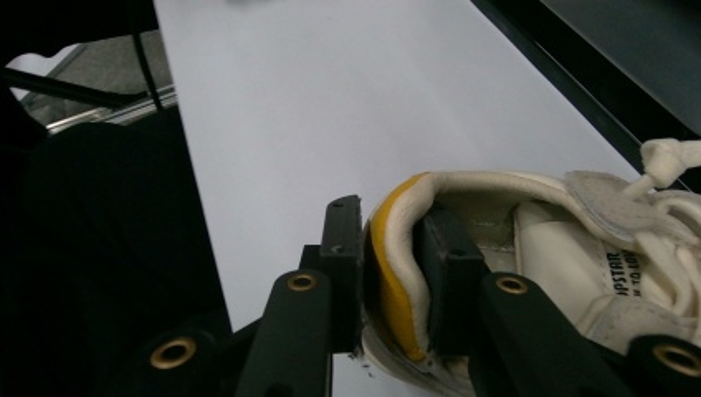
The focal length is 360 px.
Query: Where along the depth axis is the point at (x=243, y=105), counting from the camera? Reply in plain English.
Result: Roughly 24 centimetres.
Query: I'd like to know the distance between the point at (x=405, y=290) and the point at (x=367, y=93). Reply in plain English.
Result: Close to 18 centimetres.
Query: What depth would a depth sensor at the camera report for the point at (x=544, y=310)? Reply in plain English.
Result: 6 centimetres from the camera.
